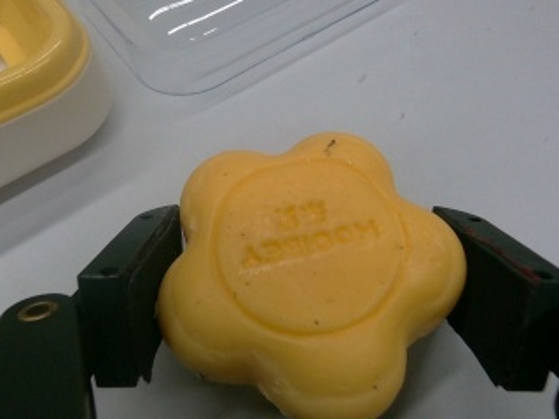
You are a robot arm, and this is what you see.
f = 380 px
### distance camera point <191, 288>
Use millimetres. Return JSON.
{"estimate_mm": 63}

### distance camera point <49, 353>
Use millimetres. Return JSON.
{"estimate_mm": 54}

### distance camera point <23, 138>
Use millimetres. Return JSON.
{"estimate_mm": 103}

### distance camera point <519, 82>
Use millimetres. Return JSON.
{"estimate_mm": 143}

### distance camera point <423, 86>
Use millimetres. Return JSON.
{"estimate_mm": 142}

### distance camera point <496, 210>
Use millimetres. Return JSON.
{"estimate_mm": 117}

